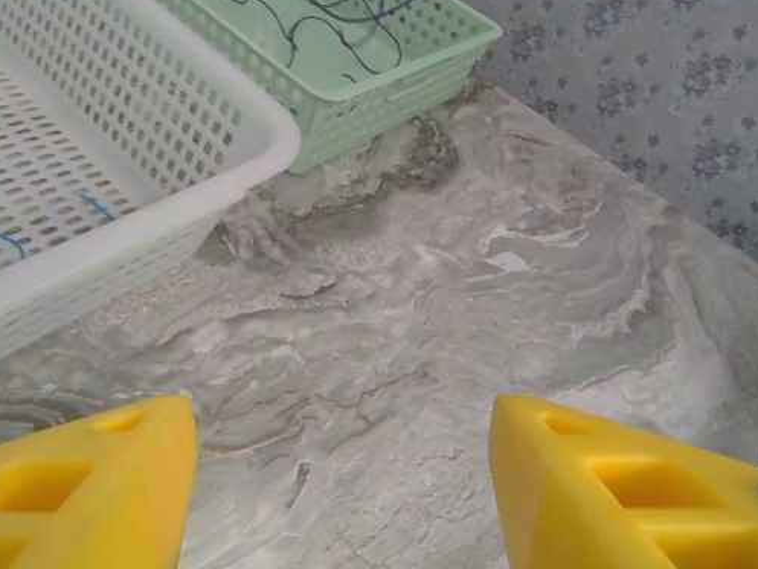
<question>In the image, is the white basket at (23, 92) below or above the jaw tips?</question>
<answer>above</answer>
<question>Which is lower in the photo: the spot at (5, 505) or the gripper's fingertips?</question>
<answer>the spot at (5, 505)</answer>
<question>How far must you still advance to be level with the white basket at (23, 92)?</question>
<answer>~34.4 cm</answer>
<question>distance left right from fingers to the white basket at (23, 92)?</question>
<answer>left 22.6 cm</answer>
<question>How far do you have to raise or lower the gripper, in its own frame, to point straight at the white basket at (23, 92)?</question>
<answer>down 3.9 cm</answer>
